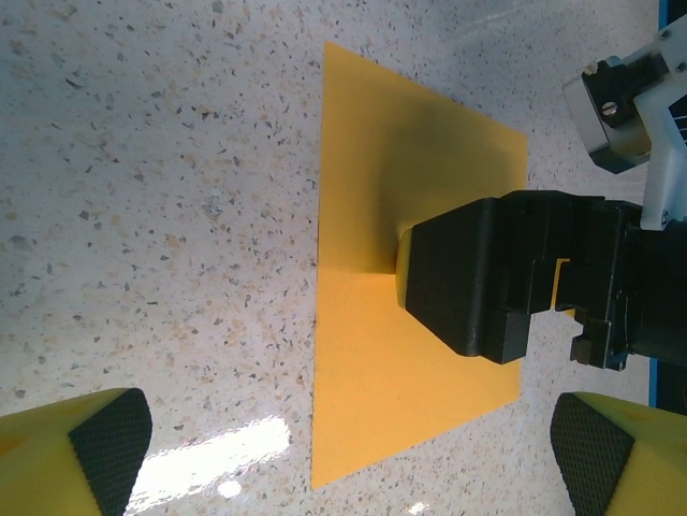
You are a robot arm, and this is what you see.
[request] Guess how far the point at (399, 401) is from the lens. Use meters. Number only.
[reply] 0.220
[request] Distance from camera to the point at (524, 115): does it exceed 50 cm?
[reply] No.
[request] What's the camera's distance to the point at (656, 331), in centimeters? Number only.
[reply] 15.2
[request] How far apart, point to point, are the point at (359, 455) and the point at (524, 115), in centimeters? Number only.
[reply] 26.0
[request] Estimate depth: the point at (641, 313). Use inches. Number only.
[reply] 6.1
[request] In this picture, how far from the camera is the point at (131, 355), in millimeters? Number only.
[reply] 131
